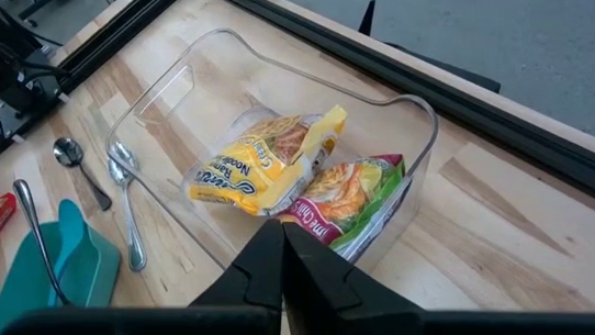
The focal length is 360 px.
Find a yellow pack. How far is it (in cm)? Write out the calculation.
Location: (255, 178)
Endpoints: (226, 202), (338, 106)
Span in pixels = √((338 − 226)² + (202 − 106)²) = 148 px
Real span ≈ 11.3 cm
Distance = focal length × real span / span in pixels = 360 × 11.3 / 148 = 27.5 cm
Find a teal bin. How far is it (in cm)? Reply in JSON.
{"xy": [89, 276], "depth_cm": 38.9}
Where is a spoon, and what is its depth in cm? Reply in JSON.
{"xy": [67, 147], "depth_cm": 52.8}
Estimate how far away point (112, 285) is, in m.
0.377
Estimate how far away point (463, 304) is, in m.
0.253
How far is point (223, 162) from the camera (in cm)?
30.9
